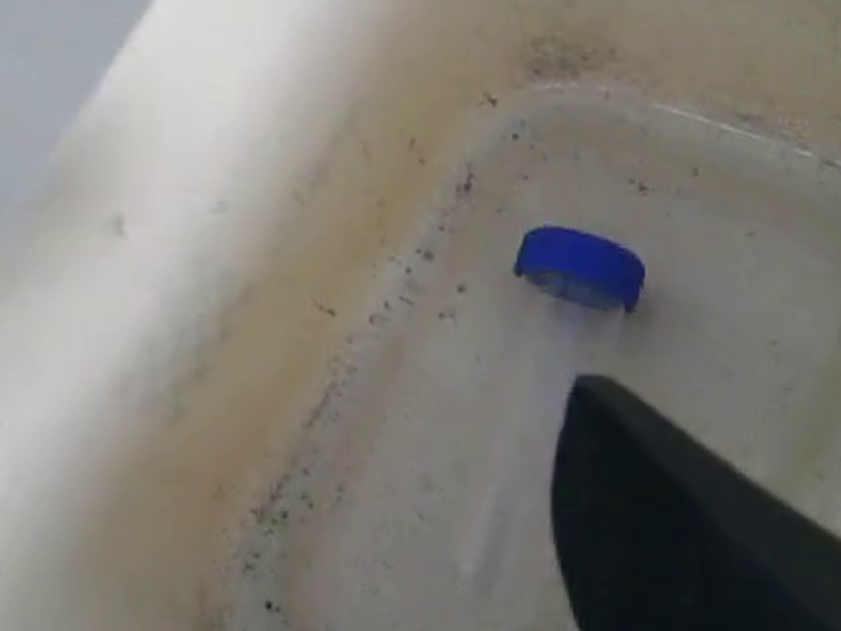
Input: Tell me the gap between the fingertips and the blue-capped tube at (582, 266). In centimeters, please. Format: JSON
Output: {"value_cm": 19.0}
